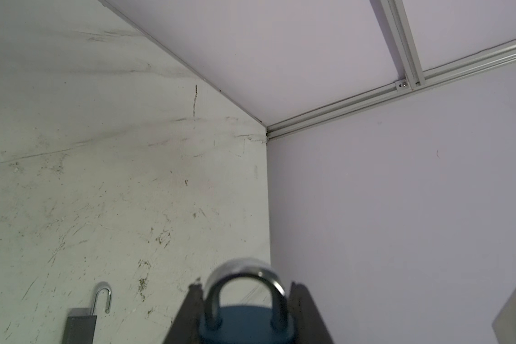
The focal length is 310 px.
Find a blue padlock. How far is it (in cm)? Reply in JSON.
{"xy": [246, 335], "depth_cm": 7.5}
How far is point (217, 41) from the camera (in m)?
0.606
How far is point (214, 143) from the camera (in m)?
0.642
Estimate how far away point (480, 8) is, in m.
0.535
